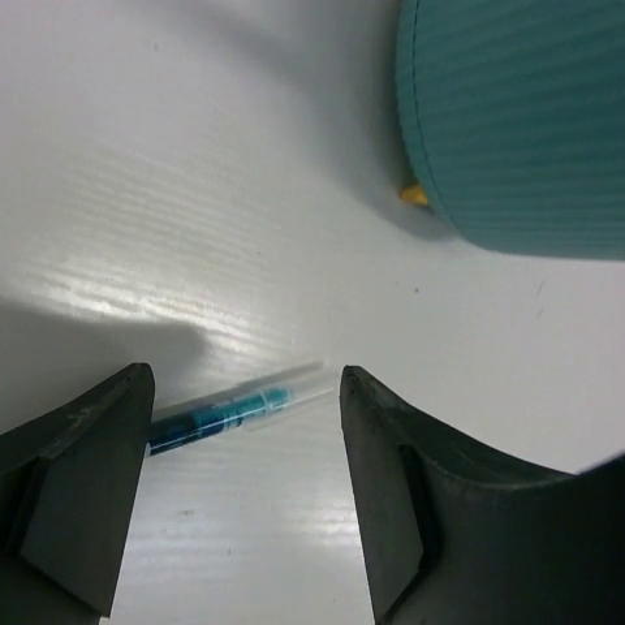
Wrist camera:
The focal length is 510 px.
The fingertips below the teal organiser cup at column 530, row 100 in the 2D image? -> yes
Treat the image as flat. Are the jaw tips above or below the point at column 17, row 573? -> above
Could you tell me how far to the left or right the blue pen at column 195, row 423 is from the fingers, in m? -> 0.016 m left
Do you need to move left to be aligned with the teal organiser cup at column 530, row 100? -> no
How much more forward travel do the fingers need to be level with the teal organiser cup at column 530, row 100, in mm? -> 62 mm
